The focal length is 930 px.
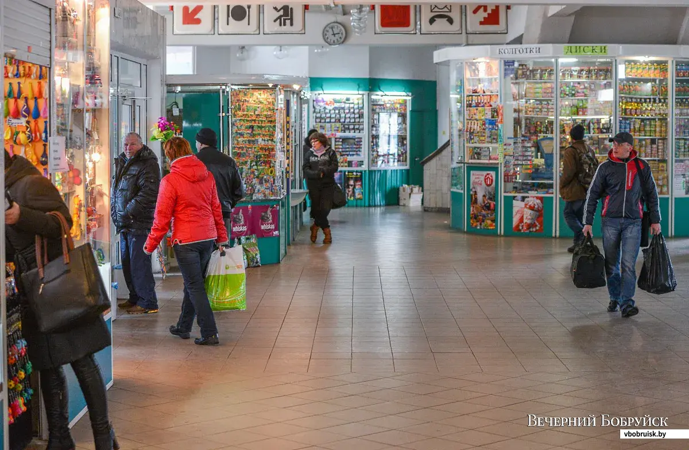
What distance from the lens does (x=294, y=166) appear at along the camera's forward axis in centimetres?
1477

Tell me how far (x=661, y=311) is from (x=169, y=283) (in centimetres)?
475

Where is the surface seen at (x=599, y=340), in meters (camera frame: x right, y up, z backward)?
(1.86, -0.84, -6.79)

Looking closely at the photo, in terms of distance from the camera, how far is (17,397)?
412cm

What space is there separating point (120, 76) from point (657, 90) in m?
8.13

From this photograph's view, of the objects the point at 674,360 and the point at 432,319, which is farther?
the point at 432,319

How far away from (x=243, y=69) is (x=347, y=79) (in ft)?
7.67

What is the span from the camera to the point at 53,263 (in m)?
4.00

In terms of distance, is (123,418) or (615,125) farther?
(615,125)

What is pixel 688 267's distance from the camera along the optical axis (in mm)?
10328

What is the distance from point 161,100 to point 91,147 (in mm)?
4311

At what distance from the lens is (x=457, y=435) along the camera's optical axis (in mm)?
4609

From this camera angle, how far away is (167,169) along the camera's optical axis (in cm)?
980

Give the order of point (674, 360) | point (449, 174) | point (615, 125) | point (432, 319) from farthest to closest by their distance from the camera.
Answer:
point (449, 174) → point (615, 125) → point (432, 319) → point (674, 360)

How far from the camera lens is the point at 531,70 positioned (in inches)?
532

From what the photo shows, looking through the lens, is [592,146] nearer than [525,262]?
No

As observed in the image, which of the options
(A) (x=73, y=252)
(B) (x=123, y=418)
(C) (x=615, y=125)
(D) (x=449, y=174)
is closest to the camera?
(A) (x=73, y=252)

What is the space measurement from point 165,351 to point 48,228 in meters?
2.64

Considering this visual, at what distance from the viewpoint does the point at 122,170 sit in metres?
7.68

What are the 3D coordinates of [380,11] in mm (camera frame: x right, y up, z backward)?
(627, 3737, -16219)

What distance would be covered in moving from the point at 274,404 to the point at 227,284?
183 cm

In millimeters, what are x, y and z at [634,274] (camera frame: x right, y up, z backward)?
(2378, -407, -7605)

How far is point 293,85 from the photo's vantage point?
36.0ft
